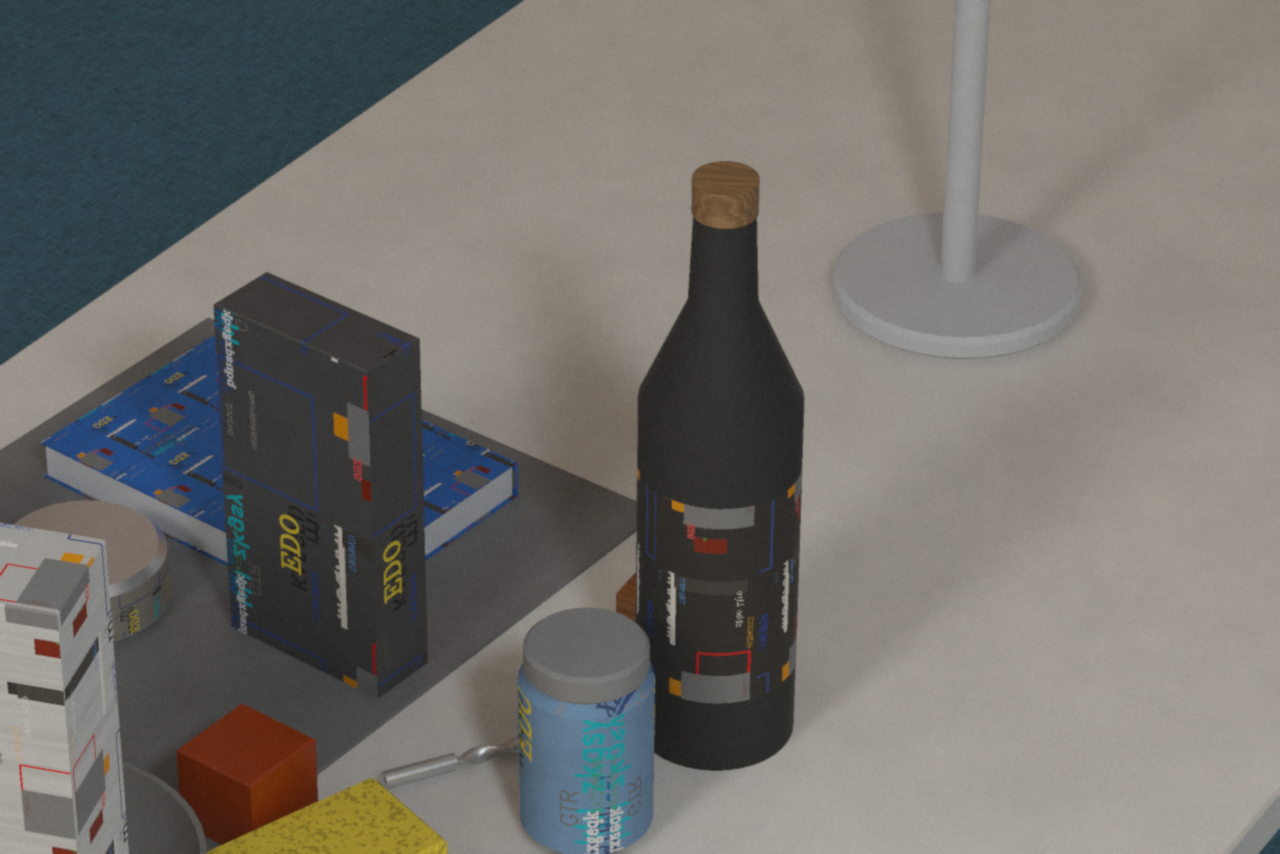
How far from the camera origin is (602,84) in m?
2.60

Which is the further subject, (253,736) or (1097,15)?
(1097,15)

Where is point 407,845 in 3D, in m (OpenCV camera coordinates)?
(-0.105, 0.189, 1.965)

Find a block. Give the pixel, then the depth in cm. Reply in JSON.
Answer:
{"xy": [246, 773], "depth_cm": 197.0}

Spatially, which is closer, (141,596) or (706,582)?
(706,582)

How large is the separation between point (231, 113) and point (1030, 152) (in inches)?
63.64

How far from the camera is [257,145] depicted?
13.066 feet

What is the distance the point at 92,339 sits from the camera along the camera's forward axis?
2362 mm

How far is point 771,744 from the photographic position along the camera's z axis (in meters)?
2.06

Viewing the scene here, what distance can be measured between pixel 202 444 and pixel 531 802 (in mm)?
343

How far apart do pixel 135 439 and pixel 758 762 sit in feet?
1.29

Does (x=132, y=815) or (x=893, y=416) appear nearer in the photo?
(x=132, y=815)

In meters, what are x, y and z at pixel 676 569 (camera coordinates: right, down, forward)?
(0.017, 0.065, 1.993)

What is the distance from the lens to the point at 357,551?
6.723 feet

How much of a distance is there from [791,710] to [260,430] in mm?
284

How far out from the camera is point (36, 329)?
3718 mm

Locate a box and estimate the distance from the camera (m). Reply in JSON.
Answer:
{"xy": [323, 482], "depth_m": 2.042}

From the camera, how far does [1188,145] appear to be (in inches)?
100.27

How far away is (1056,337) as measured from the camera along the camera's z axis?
7.779 feet
